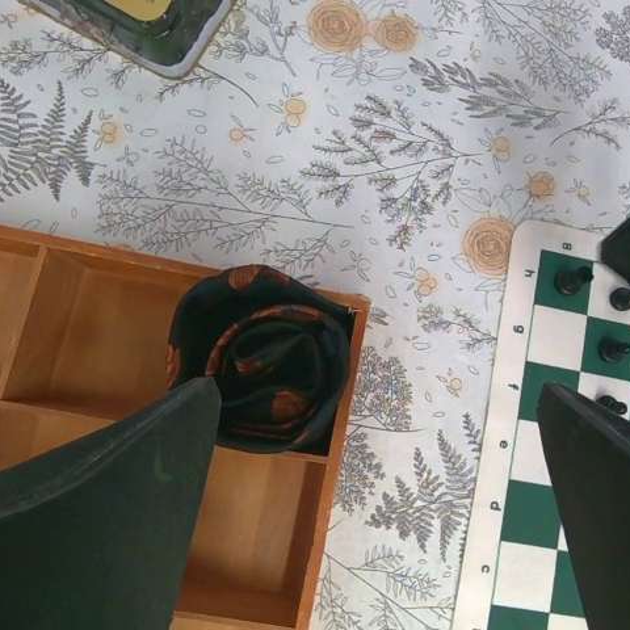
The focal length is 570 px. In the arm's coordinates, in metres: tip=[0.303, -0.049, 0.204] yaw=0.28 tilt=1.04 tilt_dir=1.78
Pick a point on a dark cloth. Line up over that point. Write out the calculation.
Dark cloth: at (260, 334)
Going straight down, the gripper lands at: (349, 404)
Error right in the picture ~ -0.045 m
Error up in the picture ~ 0.035 m
Picture right, in the arm's axes = (cos(yaw), sin(yaw)) = (cos(0.28), sin(0.28)) = (0.961, 0.276)
Picture up, in the arm's axes = (-sin(yaw), cos(yaw)) = (-0.276, 0.961)
Move = error right * picture right + error up * picture up = -0.045 * (0.961, 0.276) + 0.035 * (-0.276, 0.961) = (-0.053, 0.021) m
Target = tip + move = (0.303, -0.049) + (-0.053, 0.021) = (0.250, -0.028) m
Length of the move = sqrt((-0.053)**2 + 0.021**2) = 0.057 m
Lined up before the move (within 0.02 m)? 0.057 >= 0.02, so no
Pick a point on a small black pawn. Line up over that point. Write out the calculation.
Small black pawn: at (572, 278)
Going straight down, the gripper lands at: (349, 404)
Error right in the picture ~ 0.143 m
Error up in the picture ~ 0.080 m
Picture right, in the arm's axes = (cos(yaw), sin(yaw)) = (cos(0.28), sin(0.28)) = (0.961, 0.276)
Picture up, in the arm's axes = (-sin(yaw), cos(yaw)) = (-0.276, 0.961)
Move = error right * picture right + error up * picture up = 0.143 * (0.961, 0.276) + 0.080 * (-0.276, 0.961) = (0.115, 0.116) m
Target = tip + move = (0.303, -0.049) + (0.115, 0.116) = (0.418, 0.067) m
Length of the move = sqrt(0.115**2 + 0.116**2) = 0.163 m
Lined up before the move (within 0.02 m)? 0.163 >= 0.02, so no
